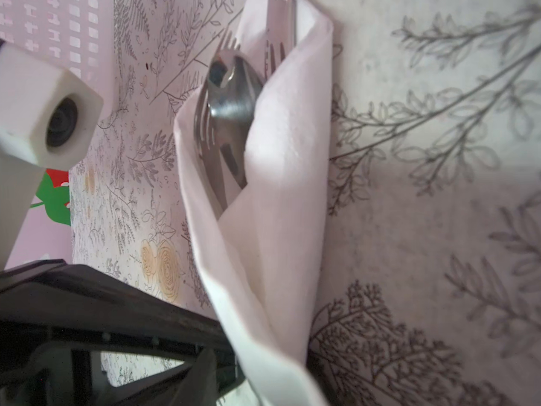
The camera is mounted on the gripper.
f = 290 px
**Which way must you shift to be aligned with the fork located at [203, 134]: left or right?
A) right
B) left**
B

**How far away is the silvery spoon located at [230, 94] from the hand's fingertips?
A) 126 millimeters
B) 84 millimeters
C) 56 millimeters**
B

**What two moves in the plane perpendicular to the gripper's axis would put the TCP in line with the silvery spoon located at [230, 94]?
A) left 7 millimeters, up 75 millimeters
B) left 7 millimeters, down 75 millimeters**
A

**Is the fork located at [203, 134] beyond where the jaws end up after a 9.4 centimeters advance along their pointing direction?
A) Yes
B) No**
B

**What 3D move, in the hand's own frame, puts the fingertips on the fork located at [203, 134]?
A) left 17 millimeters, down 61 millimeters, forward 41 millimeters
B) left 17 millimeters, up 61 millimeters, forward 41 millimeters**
B

